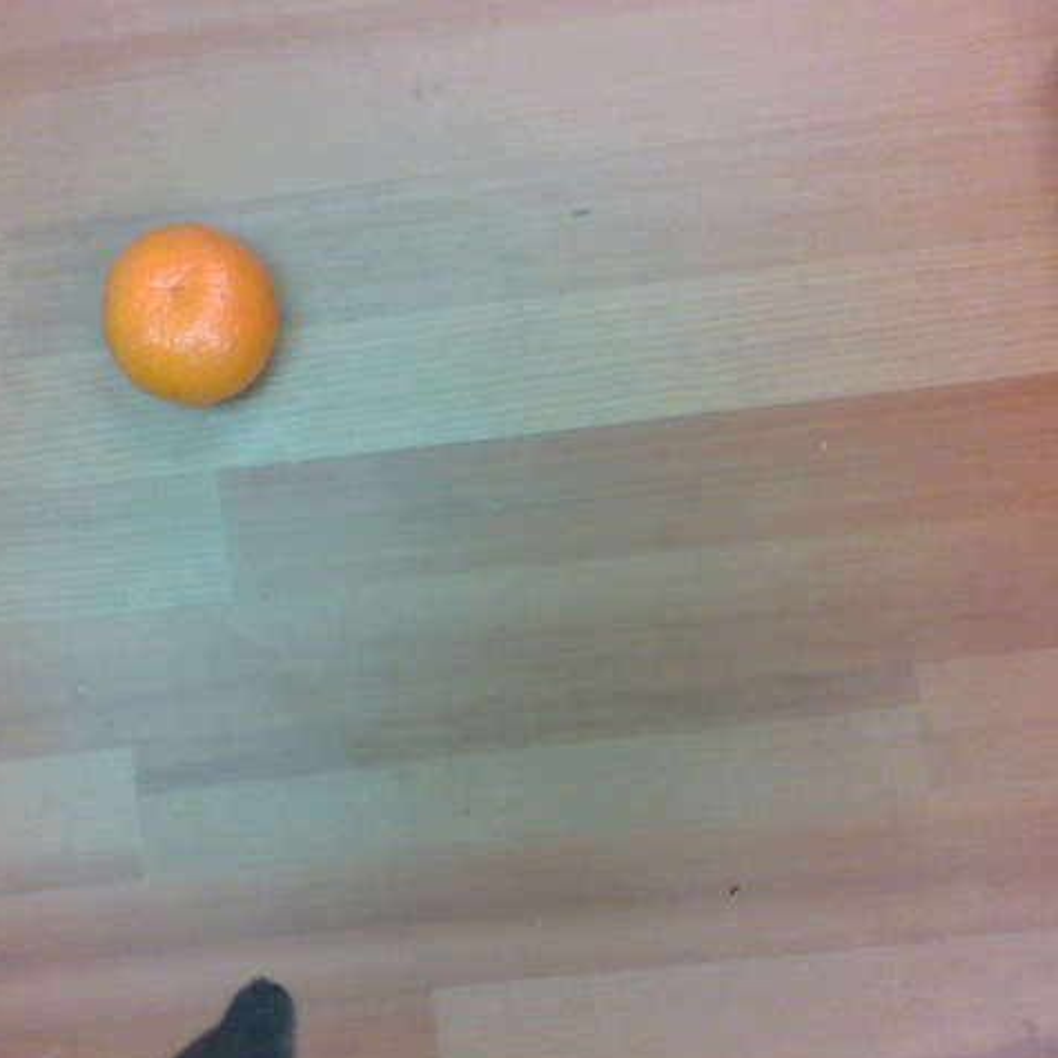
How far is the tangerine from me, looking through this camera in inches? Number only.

15.4

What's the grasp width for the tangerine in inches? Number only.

2.0

